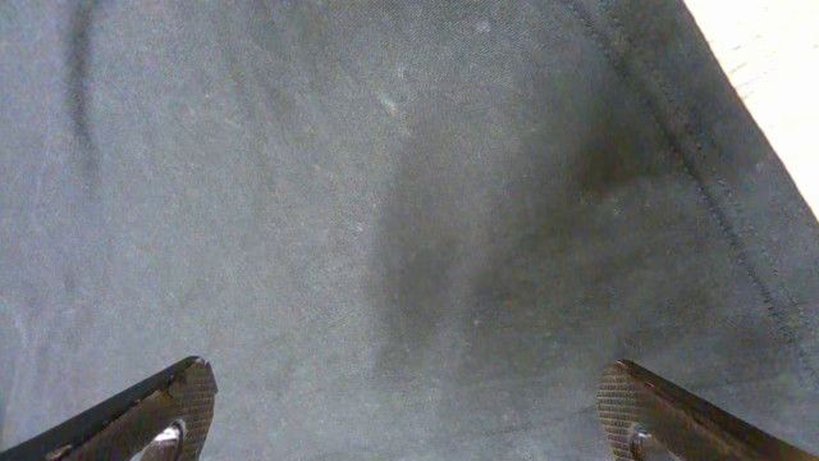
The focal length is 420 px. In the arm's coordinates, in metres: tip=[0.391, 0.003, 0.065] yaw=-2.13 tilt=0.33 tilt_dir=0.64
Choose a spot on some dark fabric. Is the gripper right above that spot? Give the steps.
Dark fabric: pixel (416, 204)
Where the gripper would land: (464, 263)
Gap right in the picture ≈ -0.020 m
Gap up in the picture ≈ 0.021 m
Picture right, in the arm's axes = (cos(yaw), sin(yaw)) = (cos(-2.13), sin(-2.13)) = (-0.531, -0.848)
Picture up, in the arm's axes = (-sin(yaw), cos(yaw)) = (0.848, -0.531)
Move = gap right * picture right + gap up * picture up = -0.020 * (-0.531, -0.848) + 0.021 * (0.848, -0.531) = (0.028, 0.006) m
New position = tip + move = (0.391, 0.003) + (0.028, 0.006) = (0.419, 0.009) m
Distance to move = sqrt(0.028^2 + 0.006^2) = 0.029 m
Lined up (within 0.02 m)? 0.029 >= 0.02, so no
